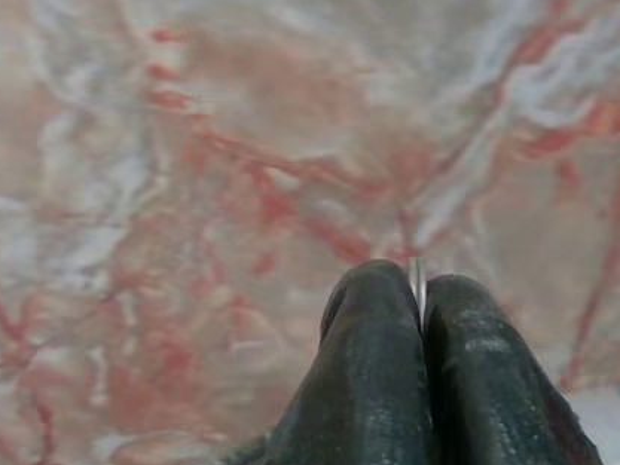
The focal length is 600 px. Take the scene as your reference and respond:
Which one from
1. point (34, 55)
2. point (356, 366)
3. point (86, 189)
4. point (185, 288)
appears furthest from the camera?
point (185, 288)

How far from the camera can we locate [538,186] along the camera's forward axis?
1.641 ft

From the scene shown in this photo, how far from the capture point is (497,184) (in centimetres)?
48.9

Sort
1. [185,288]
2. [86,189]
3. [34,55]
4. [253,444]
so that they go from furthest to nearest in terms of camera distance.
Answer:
1. [253,444]
2. [185,288]
3. [86,189]
4. [34,55]

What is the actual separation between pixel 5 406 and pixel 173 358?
0.472 ft

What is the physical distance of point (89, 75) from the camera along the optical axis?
382 mm

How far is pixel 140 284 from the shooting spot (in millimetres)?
477

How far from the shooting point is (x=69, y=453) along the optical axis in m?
0.58

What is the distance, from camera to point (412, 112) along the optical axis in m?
0.43

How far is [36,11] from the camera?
35.7 centimetres

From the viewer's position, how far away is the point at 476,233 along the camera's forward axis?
0.51 metres

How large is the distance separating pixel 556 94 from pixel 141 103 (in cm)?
30.0

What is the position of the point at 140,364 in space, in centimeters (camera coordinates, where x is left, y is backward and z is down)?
(14.5, -52.8, 11.5)

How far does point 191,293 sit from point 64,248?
0.10 meters

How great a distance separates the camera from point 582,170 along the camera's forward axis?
1.644 ft

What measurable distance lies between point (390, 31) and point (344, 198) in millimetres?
127

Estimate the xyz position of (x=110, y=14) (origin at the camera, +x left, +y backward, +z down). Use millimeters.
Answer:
(112, -364, -124)

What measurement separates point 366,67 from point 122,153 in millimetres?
171

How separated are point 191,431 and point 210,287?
187 mm

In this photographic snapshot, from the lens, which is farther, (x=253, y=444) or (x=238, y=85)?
(x=253, y=444)

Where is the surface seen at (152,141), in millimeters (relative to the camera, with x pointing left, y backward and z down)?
(102, -412, -59)

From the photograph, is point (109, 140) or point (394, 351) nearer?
point (394, 351)

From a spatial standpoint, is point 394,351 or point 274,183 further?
point 274,183
